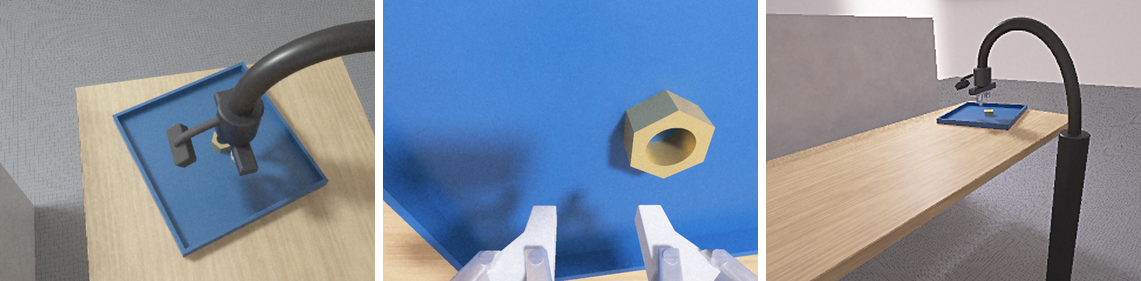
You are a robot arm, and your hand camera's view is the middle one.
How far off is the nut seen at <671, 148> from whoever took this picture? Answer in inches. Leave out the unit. 5.9
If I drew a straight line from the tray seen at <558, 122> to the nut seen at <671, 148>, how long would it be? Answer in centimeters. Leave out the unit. 6.5
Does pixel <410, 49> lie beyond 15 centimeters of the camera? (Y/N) N
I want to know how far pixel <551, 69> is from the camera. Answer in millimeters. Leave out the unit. 128
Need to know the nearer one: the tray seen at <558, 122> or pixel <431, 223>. tray seen at <558, 122>
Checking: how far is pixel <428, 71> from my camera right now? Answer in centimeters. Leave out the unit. 12.7
